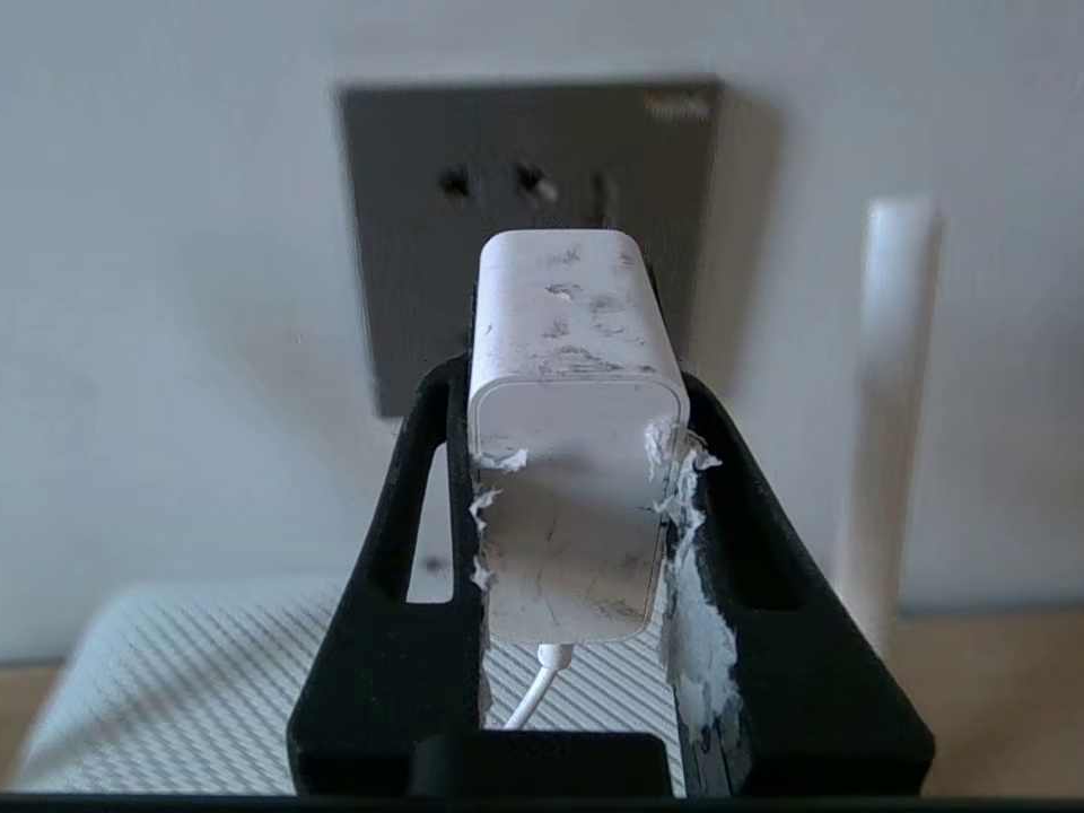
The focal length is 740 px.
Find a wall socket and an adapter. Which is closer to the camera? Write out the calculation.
Wall socket: at (410, 281), depth ~ 19.3 cm
Adapter: at (571, 383), depth ~ 9.6 cm
Comparison: 9.6 < 19.3
Answer: adapter
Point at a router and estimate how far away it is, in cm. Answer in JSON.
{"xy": [227, 678], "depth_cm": 23.7}
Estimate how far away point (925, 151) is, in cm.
19.9
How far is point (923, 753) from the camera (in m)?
0.07
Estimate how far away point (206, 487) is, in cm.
23.9
